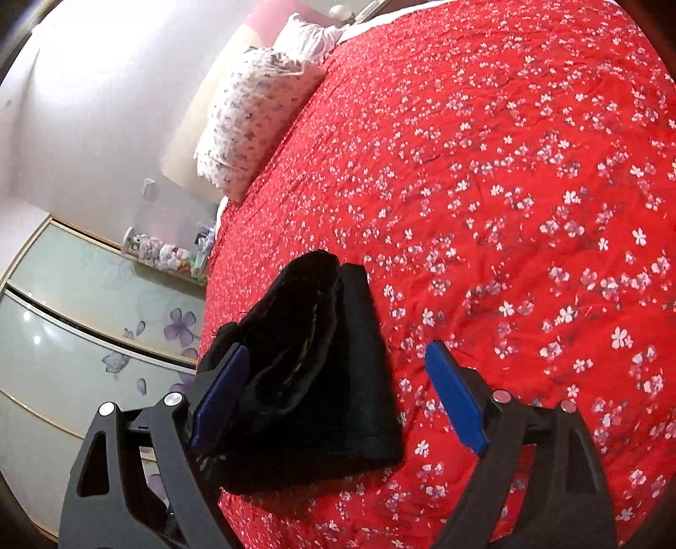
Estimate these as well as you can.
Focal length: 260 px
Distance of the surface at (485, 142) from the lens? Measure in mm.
177 mm
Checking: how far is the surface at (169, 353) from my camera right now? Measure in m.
1.553 m
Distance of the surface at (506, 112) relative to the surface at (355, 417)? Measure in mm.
280 mm
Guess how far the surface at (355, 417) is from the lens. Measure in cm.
15.5 cm
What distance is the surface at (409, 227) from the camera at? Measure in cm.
22.2 cm
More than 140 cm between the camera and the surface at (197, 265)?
yes
